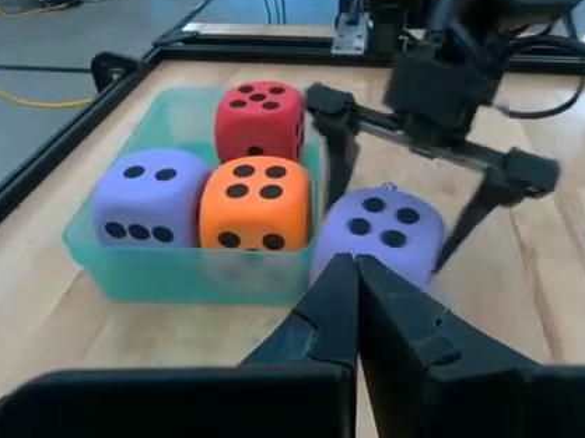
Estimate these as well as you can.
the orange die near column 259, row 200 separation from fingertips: 0.217 meters
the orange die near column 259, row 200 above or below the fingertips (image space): above
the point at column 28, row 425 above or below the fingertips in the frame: below
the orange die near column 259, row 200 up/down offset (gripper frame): down by 0.061 meters
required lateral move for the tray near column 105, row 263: left
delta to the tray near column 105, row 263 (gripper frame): left by 0.163 meters, down by 0.110 meters, forward by 0.199 meters
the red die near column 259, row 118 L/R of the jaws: left
